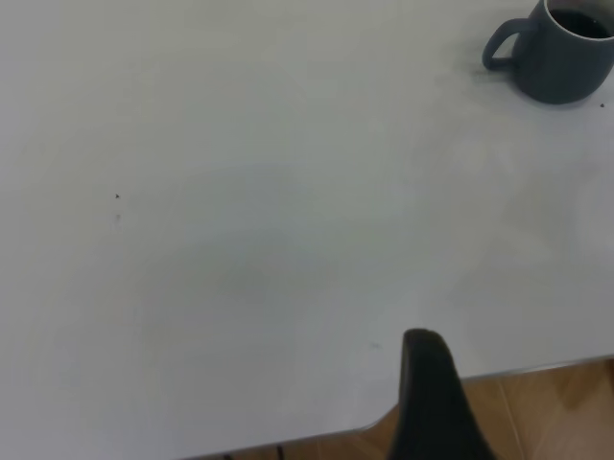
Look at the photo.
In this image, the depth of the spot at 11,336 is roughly 47.5 cm.
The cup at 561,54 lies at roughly 53.2 cm from the camera.
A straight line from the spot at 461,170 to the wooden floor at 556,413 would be 86.0 cm long.
